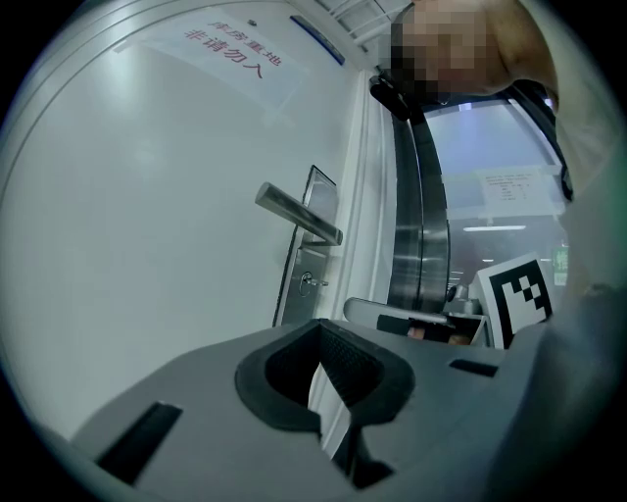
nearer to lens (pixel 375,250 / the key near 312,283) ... the key near 312,283
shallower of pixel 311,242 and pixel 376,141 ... pixel 311,242
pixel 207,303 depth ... 5.4 inches
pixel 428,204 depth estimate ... 24.4 inches
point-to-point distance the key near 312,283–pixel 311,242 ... 2.6 inches
